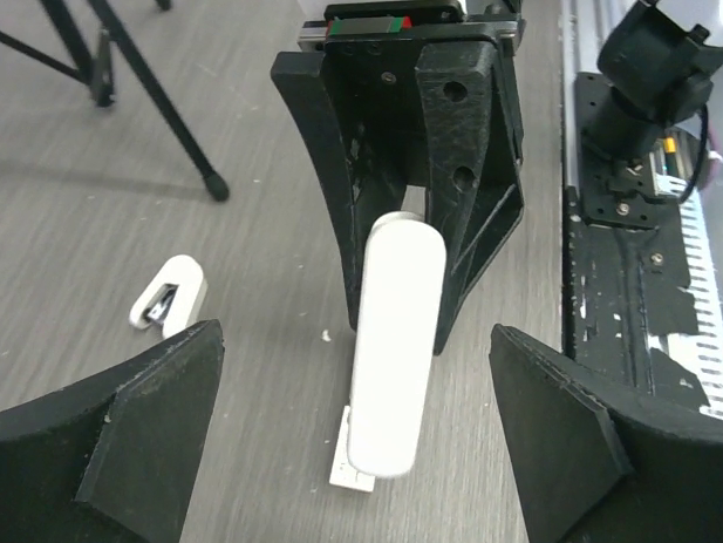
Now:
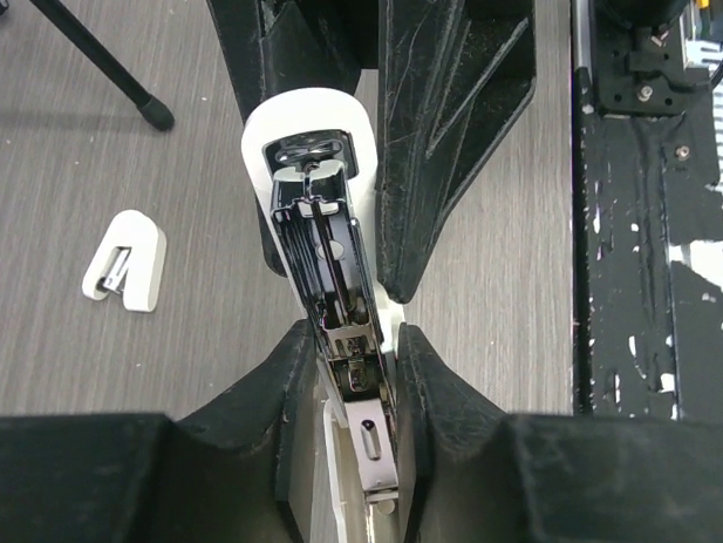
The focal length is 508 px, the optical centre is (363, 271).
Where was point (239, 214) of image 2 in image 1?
[273, 272]
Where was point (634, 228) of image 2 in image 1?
[616, 317]
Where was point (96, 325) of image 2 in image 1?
[133, 351]
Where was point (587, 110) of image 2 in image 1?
[575, 219]
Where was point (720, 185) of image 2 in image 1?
[691, 289]
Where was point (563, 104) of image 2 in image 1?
[554, 213]
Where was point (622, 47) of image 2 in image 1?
[604, 173]
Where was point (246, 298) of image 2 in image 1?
[269, 342]
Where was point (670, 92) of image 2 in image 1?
[645, 208]
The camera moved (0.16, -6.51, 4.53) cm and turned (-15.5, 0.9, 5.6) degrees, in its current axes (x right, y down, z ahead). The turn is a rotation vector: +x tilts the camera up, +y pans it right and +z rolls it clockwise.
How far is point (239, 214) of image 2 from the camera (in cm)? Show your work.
Same point in image 1: (273, 272)
Lens distortion: small
Without the rotation = (273, 272) rotated by (15.5, -0.9, -5.6) degrees = (255, 141)
Parallax in y = 141 - 214 = -73 px
Pixels from centre = 141 - 271 = -130 px
Depth = (focal length · move down - pixels from centre · move ahead) / parallax = (508 · (-6.51) - (-130) · 4.53) / (-73) = (-3307.08 - (-588.9)) / (-73) = -2718.18 / (-73) = 37.2 cm
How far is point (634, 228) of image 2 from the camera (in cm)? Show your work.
Same point in image 1: (616, 317)
Lens distortion: small
Without the rotation = (616, 317) rotated by (15.5, -0.9, -5.6) degrees = (607, 154)
Parallax in y = 154 - 228 = -74 px
Pixels from centre = 154 - 271 = -117 px
Depth = (focal length · move down - pixels from centre · move ahead) / parallax = (508 · (-6.51) - (-117) · 4.53) / (-74) = (-3307.08 - (-530.01)) / (-74) = -2777.07 / (-74) = 37.5 cm
